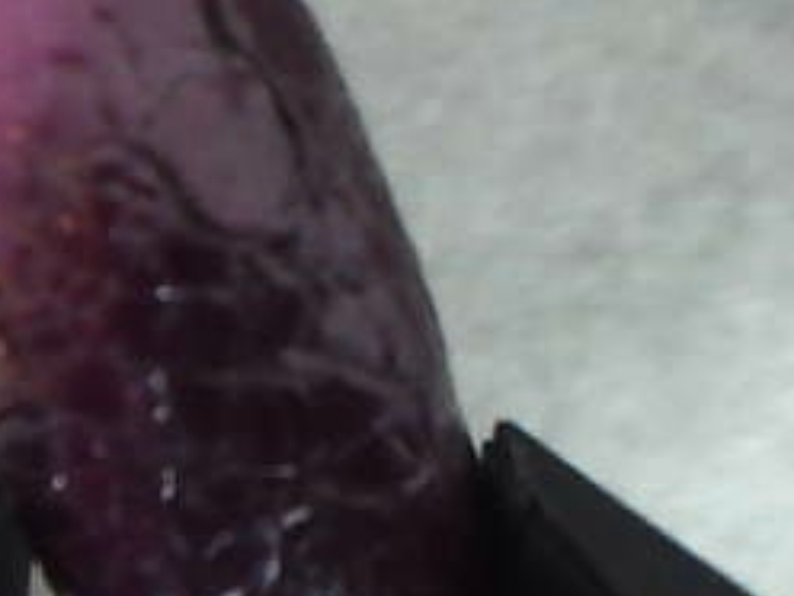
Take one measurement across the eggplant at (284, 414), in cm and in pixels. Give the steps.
True size: about 3.6 cm
Opposite edges: (24, 522), (442, 350)
Size in pixels = sqrt((442 - 24)^2 + (522 - 350)^2) = 452 px
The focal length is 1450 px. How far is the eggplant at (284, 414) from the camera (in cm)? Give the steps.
Distance = focal length * true size / size in pixels = 1450 * 3.6 / 452 = 11.5 cm
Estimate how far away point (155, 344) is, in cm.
10.7
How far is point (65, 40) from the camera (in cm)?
10.5
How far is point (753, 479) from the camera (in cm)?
16.2
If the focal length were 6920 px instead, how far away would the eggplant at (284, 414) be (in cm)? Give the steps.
Distance = focal length * true size / size in pixels = 6920 * 3.6 / 452 = 55.1 cm
